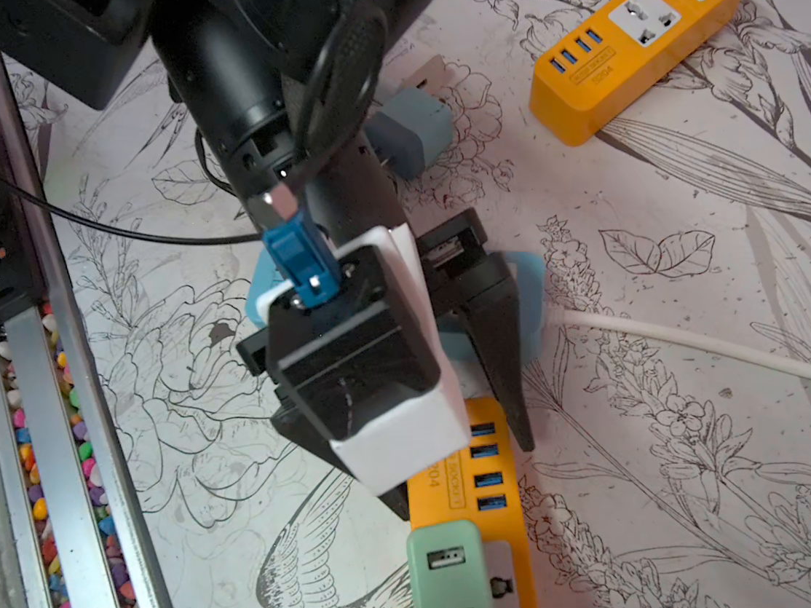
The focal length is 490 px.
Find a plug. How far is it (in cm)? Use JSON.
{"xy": [452, 594], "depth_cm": 16.7}
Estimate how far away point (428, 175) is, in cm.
33.0
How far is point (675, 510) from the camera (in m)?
0.236
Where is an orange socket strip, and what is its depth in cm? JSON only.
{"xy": [670, 12], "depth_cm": 31.3}
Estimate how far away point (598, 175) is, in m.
0.317
